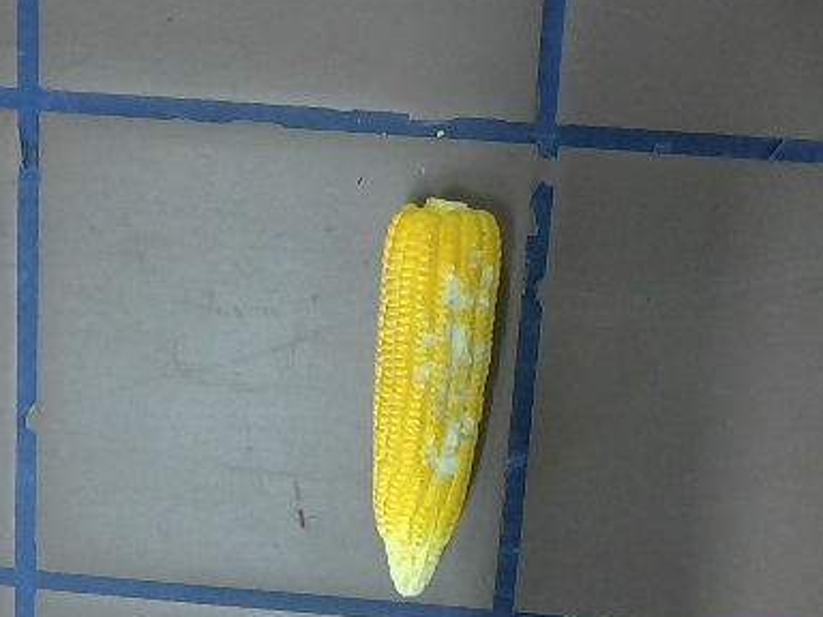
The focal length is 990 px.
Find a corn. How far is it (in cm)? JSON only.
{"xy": [440, 275], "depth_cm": 42.1}
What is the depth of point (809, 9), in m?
0.440
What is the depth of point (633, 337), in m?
0.470
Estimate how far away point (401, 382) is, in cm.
43.3
